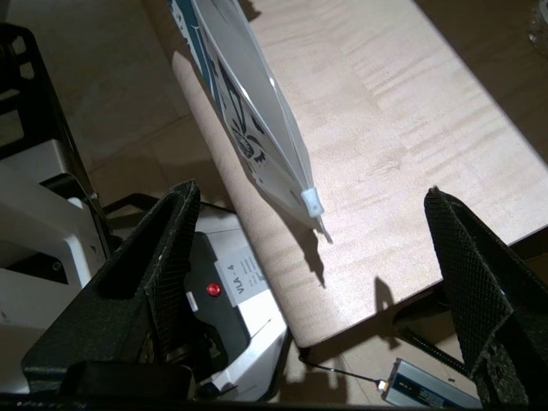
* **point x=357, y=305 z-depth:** 9 inches
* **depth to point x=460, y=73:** 11 inches
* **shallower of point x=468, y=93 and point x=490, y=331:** point x=490, y=331
